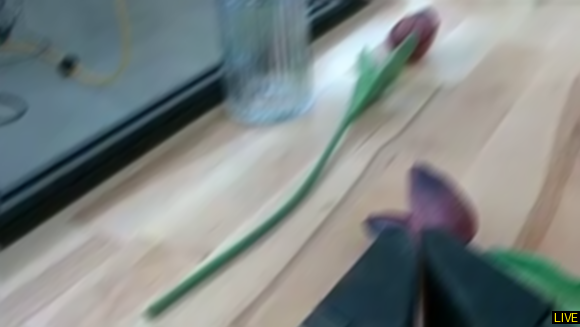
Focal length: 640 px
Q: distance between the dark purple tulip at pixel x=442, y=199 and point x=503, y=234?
Best guess: 51 mm.
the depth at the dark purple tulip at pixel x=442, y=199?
I'd estimate 298 mm.
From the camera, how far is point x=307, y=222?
Estimated at 345 mm.
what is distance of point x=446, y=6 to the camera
It's 593 mm away.
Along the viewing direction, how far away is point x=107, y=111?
Roughly 2303 mm from the viewpoint.
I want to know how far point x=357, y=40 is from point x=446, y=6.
The distance is about 113 mm.
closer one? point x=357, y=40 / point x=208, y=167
Should be point x=208, y=167.
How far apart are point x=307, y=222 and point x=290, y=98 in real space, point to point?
Straight line: 107 mm.
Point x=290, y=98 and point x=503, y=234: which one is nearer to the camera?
Going with point x=503, y=234.
